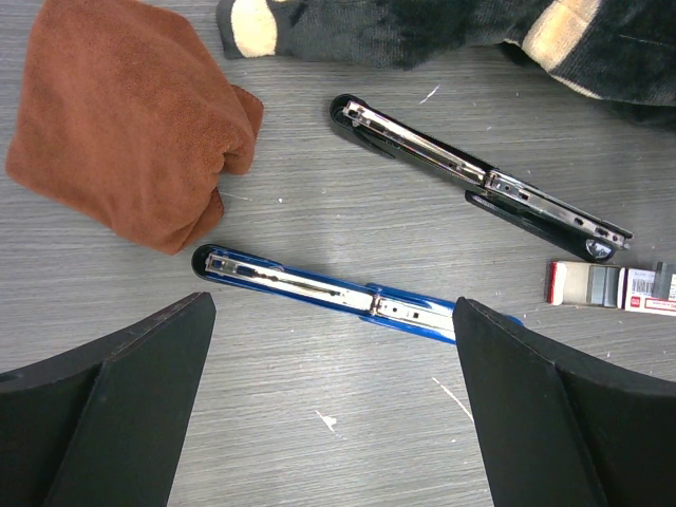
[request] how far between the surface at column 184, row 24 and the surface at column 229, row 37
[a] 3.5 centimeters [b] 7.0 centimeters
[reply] a
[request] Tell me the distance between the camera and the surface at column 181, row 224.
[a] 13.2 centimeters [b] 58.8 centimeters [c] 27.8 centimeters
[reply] c
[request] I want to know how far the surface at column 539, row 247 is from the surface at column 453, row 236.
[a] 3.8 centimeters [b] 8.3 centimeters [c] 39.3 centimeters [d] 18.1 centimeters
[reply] b
